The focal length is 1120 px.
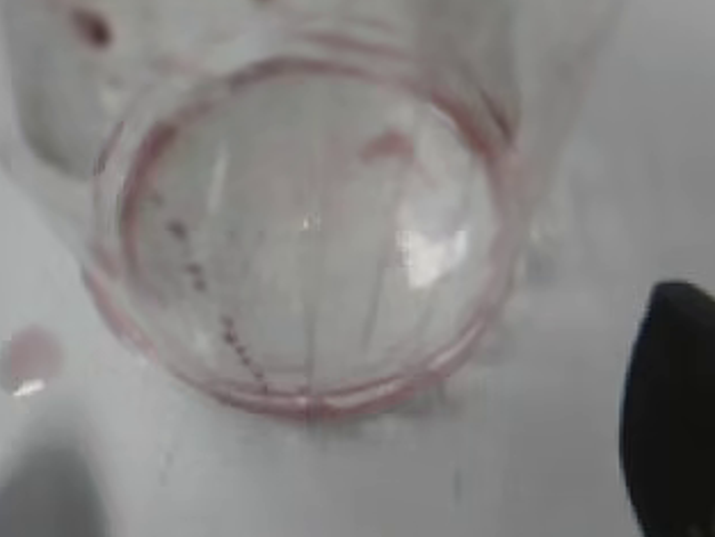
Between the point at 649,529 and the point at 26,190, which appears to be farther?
the point at 26,190

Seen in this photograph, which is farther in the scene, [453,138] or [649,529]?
[453,138]

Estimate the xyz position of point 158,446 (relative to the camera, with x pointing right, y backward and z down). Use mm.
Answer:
(-23, -132, 20)

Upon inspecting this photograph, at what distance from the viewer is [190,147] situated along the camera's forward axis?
0.487 feet

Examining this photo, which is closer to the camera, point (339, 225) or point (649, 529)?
point (649, 529)

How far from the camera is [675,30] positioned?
0.154 metres

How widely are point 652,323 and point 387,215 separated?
3.9cm

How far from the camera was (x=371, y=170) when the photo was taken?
0.146 meters

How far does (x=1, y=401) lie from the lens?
135 mm

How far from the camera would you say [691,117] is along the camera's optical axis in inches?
5.84

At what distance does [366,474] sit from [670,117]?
62 millimetres

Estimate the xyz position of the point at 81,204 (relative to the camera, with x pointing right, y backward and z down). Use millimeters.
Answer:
(-36, -145, -8)

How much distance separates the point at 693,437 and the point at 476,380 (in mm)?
30

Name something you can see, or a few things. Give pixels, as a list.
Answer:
- transparent cup [304,229]

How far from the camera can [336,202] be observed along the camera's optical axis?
0.145 meters

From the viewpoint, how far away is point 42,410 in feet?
0.439

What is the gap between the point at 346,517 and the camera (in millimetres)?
128

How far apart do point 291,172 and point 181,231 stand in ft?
0.054
